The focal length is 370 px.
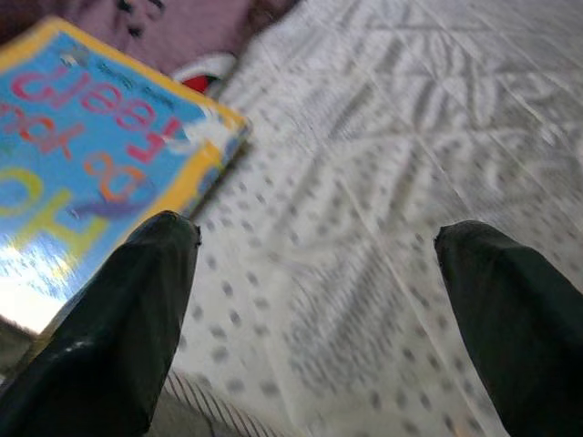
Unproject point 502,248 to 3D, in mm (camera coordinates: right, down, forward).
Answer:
(43, 7, 76)

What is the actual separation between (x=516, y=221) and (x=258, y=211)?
0.219 meters

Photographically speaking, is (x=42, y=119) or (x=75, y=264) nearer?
(x=75, y=264)

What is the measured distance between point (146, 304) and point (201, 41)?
313 mm

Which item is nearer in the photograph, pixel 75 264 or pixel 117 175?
pixel 75 264

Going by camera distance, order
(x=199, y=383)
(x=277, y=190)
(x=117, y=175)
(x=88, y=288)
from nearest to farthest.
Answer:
(x=88, y=288), (x=199, y=383), (x=117, y=175), (x=277, y=190)

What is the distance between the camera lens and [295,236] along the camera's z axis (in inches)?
10.04

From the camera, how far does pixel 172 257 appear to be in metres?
0.080

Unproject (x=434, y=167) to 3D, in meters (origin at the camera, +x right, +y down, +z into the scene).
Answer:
(0.127, -0.043, 0.332)

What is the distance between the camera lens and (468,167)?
0.343 m

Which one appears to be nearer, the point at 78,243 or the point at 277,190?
the point at 78,243

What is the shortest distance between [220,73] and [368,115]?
0.142 meters

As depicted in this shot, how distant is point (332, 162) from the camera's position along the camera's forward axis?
30.6cm

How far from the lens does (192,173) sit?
0.249 m

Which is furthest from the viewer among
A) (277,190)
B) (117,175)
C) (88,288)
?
(277,190)

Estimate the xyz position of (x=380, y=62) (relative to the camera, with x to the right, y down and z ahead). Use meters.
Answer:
(0.101, -0.175, 0.423)

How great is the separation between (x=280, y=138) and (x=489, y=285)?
25.1cm

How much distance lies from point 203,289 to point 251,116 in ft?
0.532

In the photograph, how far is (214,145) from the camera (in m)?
0.265

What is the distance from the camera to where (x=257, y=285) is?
22.7 centimetres

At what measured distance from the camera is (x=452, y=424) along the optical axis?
204mm

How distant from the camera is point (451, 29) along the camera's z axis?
521 mm

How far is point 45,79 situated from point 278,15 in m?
0.265
